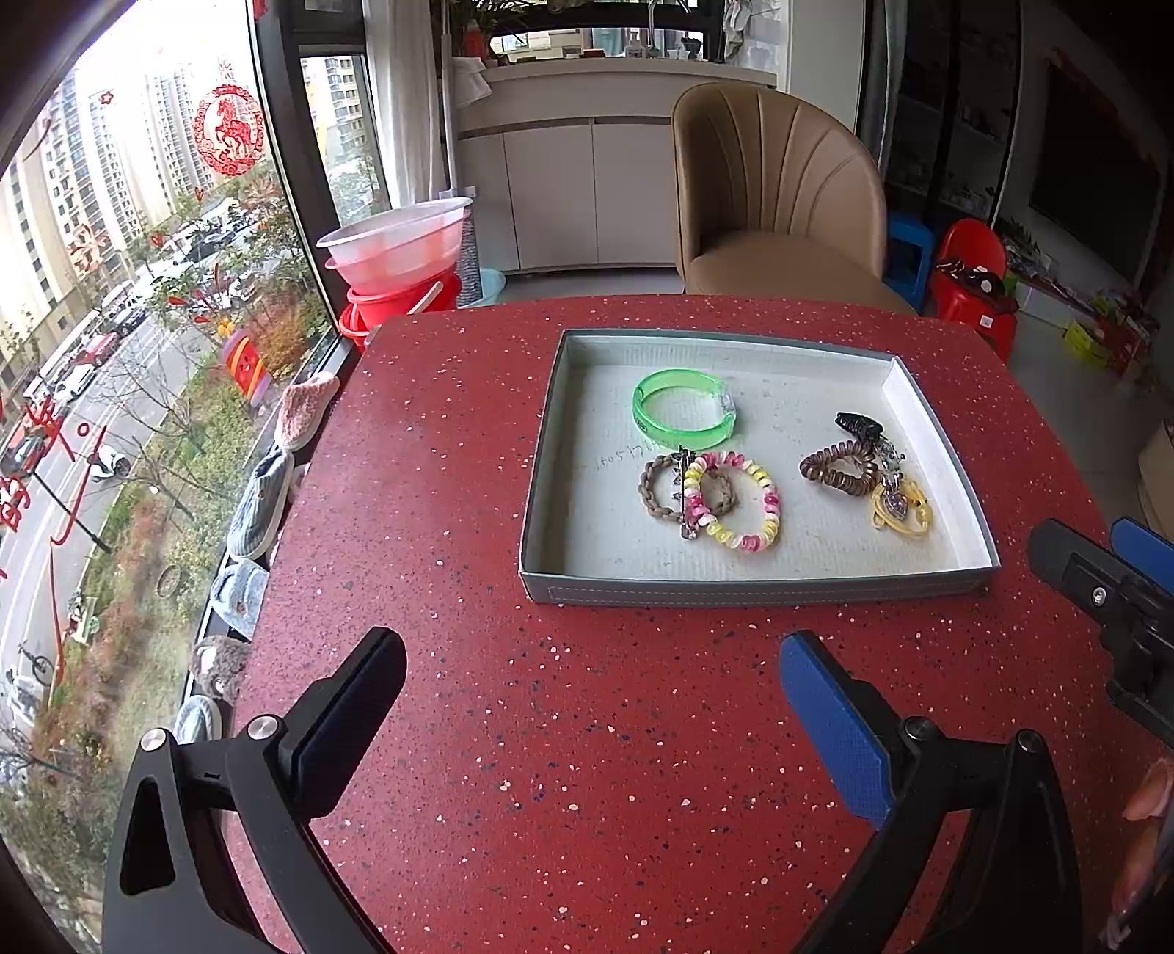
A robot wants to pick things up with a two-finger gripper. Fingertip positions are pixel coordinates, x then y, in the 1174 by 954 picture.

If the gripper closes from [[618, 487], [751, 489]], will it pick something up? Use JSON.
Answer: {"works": true}

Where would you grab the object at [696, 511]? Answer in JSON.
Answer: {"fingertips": [[701, 561], [732, 449]]}

